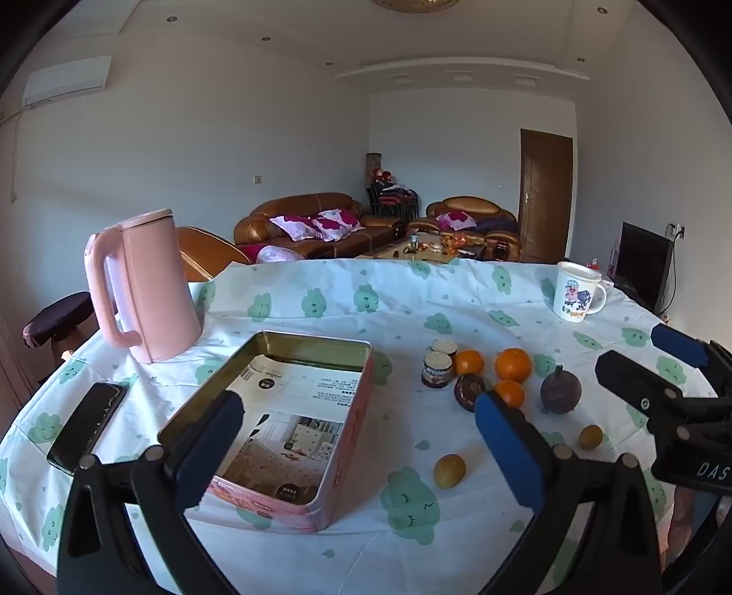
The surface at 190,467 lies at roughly 6.0 cm from the camera.
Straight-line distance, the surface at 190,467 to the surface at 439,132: 488.6 cm.
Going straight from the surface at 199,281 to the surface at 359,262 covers 93.8 cm.
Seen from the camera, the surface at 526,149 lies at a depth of 320.4 cm.
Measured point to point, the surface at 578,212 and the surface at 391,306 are 449.8 cm apart.
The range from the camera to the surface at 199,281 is 112.3 cm.
